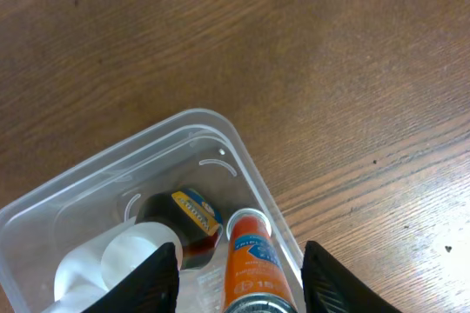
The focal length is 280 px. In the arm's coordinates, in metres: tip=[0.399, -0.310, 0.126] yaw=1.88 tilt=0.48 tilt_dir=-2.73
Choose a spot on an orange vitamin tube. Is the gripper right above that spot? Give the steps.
Orange vitamin tube: at (256, 285)
Where the gripper would land: (249, 202)
Error right in the image ≈ 0.005 m
Error up in the image ≈ -0.010 m
Image right, in the arm's axes = (cos(yaw), sin(yaw)) = (cos(1.88), sin(1.88)) = (-0.304, 0.953)
Image up, in the arm's axes = (-sin(yaw), cos(yaw)) = (-0.953, -0.304)
Move = error right × image right + error up × image up = 0.005 × (-0.304, 0.953) + (-0.010) × (-0.953, -0.304) = (0.008, 0.008) m
New position = tip + move = (0.399, -0.310) + (0.008, 0.008) = (0.407, -0.302) m
Distance to move = √(0.008² + 0.008²) = 0.011 m
Lined up (within 0.02 m)? 0.011 < 0.02, so yes
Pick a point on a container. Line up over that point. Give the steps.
Container: at (186, 152)
Where the gripper would land: (249, 202)
Error right in the image ≈ -0.051 m
Error up in the image ≈ 0.040 m
Image right, in the arm's axes = (cos(yaw), sin(yaw)) = (cos(1.88), sin(1.88)) = (-0.304, 0.953)
Image up, in the arm's axes = (-sin(yaw), cos(yaw)) = (-0.953, -0.304)
Move = error right × image right + error up × image up = -0.051 × (-0.304, 0.953) + 0.040 × (-0.953, -0.304) = (-0.023, -0.061) m
New position = tip + move = (0.399, -0.310) + (-0.023, -0.061) = (0.376, -0.371) m
Distance to move = √((-0.023)² + (-0.061)²) = 0.065 m
Already lined up (within 0.02 m)? 0.065 ≥ 0.02, so no
